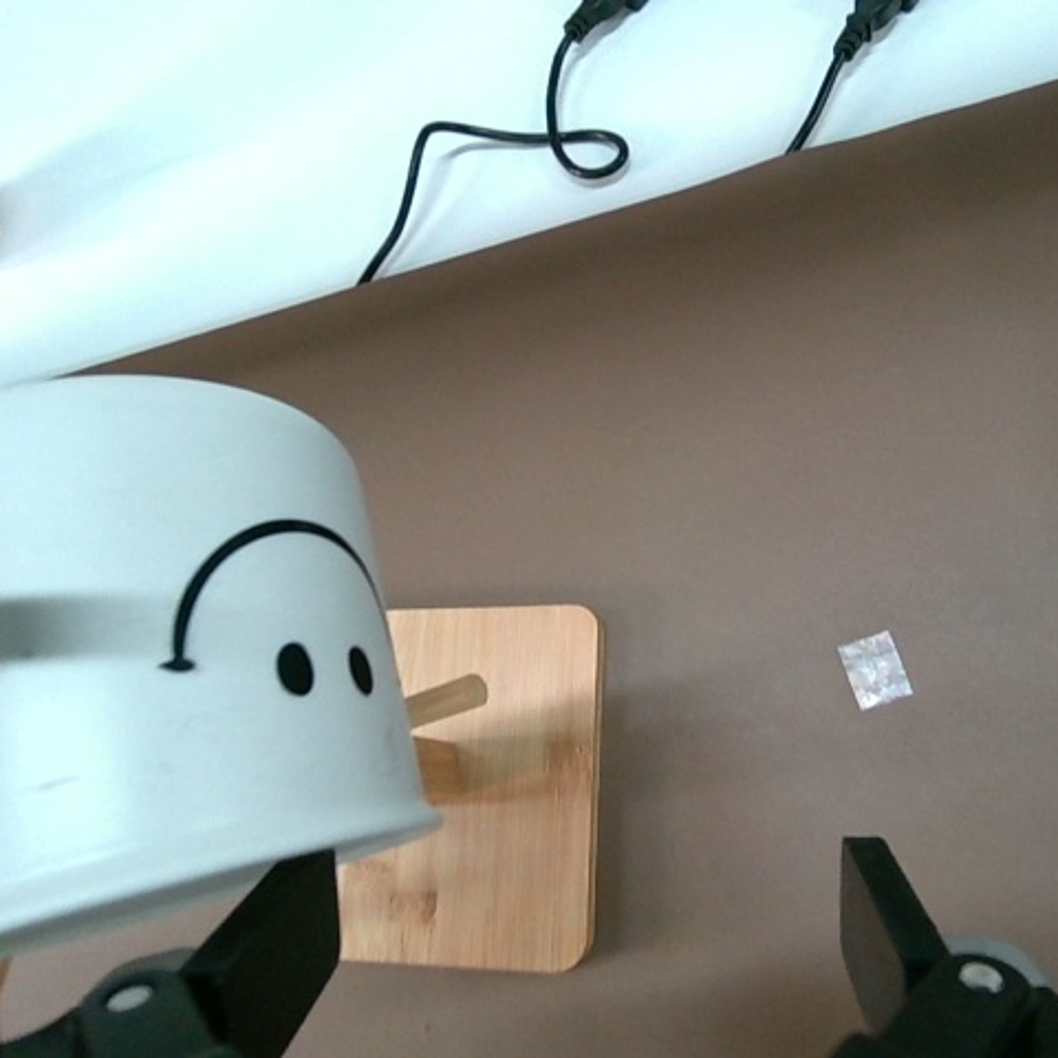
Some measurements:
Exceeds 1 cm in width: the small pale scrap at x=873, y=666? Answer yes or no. Yes
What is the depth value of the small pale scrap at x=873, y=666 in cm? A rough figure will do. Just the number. 38
